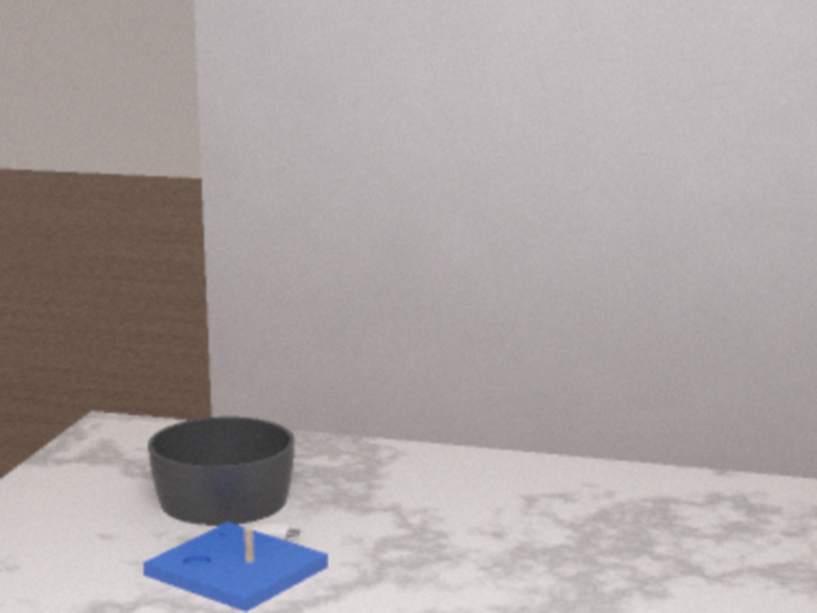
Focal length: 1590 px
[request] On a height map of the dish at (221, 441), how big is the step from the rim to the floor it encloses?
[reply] ~1.4 inches
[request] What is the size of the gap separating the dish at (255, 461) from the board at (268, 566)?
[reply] ~0.5 inches
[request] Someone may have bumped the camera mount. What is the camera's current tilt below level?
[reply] ~16°
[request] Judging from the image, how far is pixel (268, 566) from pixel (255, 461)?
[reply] ~3.5 inches
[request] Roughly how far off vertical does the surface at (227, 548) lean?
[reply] ~90°
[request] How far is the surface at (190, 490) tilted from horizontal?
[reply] ~83°
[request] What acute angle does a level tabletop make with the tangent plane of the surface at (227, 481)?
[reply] ~85°
